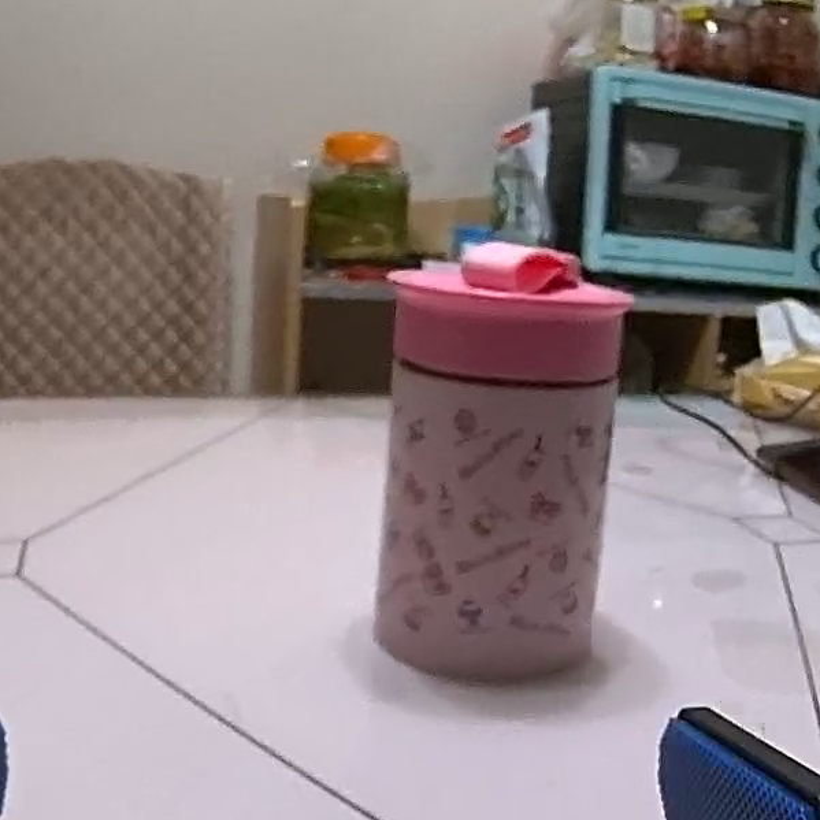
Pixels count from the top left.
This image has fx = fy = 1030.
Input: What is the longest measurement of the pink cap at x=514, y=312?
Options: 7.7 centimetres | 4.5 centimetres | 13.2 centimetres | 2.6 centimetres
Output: 7.7 centimetres
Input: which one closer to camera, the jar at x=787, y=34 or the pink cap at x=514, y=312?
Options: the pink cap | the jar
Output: the pink cap
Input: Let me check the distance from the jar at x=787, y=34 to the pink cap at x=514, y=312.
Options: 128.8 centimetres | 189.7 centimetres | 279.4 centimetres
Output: 128.8 centimetres
